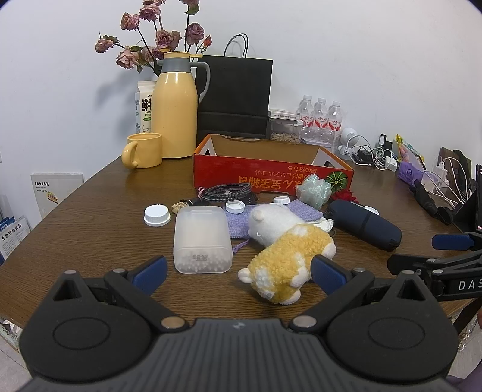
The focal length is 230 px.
Question: To pan the camera from the yellow thermos jug toward the plush toy, which way should it turn, left or right?
Answer: right

Question: To get the yellow mug centred in the shot as soon as possible, should the camera turn right or left?
Answer: left

Question: Which of the yellow thermos jug or the plush toy would a ball rolled straight from the camera at constant speed take longer to hit, if aimed at each in turn?
Answer: the yellow thermos jug

Question: For a time-of-flight sensor at the lens, would the yellow mug or the plush toy return its echo later? Answer the yellow mug or the plush toy.
Answer: the yellow mug

Question: Would the yellow mug be cut away before the middle if you cropped the photo bit by bit from its right side?
Answer: no

Question: With zero at the image's left edge, would a horizontal ruler reading at the crumpled pale green wrapper exceed one at the lone white cap at pixel (157, 214)?
Answer: yes

